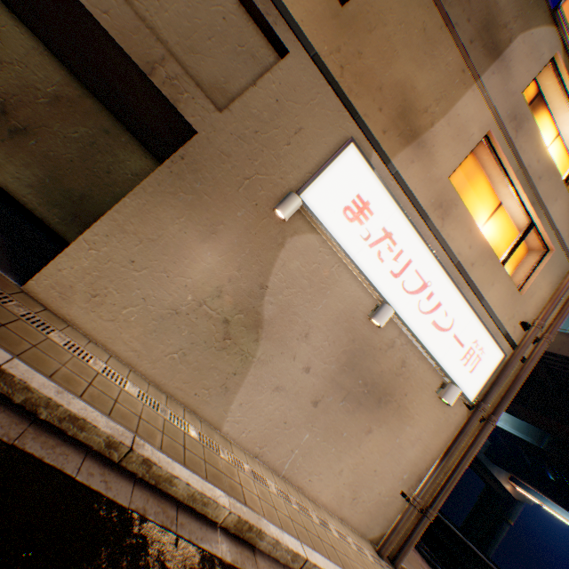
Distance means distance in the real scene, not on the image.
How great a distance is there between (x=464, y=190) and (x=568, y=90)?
382 cm

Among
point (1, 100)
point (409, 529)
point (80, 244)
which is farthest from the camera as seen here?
point (1, 100)

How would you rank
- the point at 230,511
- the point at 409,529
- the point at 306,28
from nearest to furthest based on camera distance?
the point at 230,511, the point at 306,28, the point at 409,529

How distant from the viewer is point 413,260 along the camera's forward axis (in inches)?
223

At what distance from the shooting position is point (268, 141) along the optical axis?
4738mm

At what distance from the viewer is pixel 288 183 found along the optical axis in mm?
4914

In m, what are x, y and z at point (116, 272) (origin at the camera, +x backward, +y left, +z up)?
(-4.16, 2.45, 0.18)

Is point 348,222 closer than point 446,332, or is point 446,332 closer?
point 348,222

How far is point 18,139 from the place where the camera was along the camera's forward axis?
23.4 feet

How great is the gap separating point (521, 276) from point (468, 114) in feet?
14.5

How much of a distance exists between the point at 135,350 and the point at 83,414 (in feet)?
5.43

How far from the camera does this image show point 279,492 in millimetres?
4672

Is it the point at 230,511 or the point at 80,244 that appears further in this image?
the point at 80,244

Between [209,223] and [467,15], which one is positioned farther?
[467,15]

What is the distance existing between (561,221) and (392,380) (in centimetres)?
637

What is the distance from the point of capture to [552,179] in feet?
23.7

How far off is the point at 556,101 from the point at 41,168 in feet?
44.7

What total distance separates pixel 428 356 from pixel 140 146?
919cm

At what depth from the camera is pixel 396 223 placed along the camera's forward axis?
17.9 feet

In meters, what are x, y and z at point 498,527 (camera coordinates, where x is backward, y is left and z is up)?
(-31.44, -23.63, -26.87)

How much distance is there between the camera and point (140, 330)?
4324 millimetres

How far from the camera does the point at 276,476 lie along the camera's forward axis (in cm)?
519

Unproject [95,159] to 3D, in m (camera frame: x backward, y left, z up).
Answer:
(-7.70, 5.11, 3.38)
